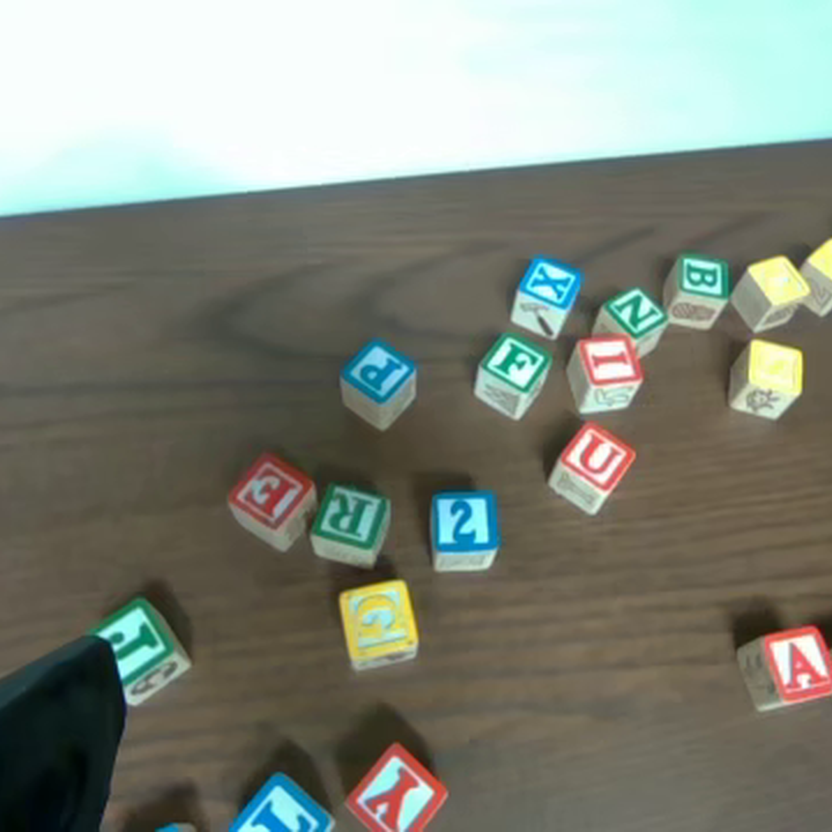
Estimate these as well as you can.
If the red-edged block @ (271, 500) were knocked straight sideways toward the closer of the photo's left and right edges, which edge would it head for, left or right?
Left.
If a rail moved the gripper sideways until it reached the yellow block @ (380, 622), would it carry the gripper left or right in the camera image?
Left.
